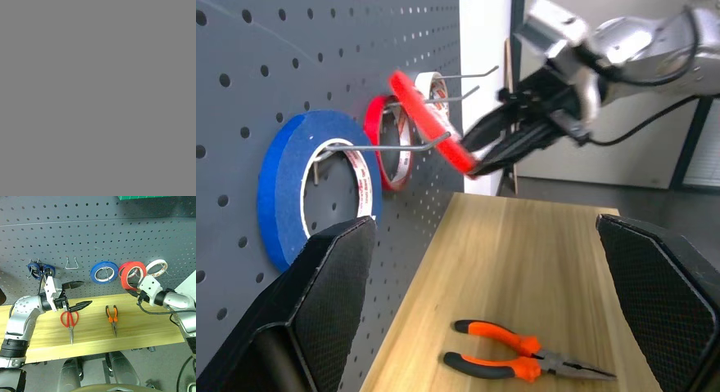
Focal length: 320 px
Operator: Out of the surface at 622,289 and the surface at 251,66, which is closer in?
[A] the surface at 251,66 [B] the surface at 622,289
Robot: [B]
Operator: Q: distance between the surface at 335,24 and the surface at 251,66?
[A] 182 millimetres [B] 87 millimetres [C] 20 millimetres [D] 42 millimetres
Robot: [B]
Operator: is the camera less than 400 millimetres away from the surface at 272,142
[A] No [B] Yes
Robot: [B]
Operator: How far is the surface at 335,24 from me, looking through this camera?
[A] 29 millimetres [B] 114 millimetres [C] 227 millimetres [D] 58 millimetres
Robot: [C]
Operator: At what distance from the camera does the surface at 218,115 appear?
[A] 86 millimetres [B] 149 millimetres
Robot: [B]
